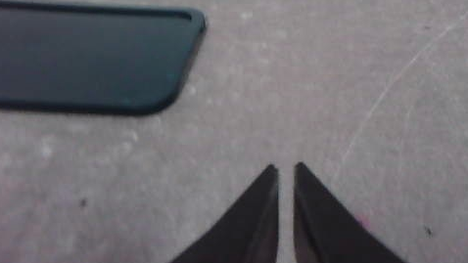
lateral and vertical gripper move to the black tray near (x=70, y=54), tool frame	Left 18 cm / down 5 cm
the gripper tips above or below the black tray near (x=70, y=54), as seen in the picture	Below
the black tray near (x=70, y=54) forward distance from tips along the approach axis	25 cm
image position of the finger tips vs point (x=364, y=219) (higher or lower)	Higher
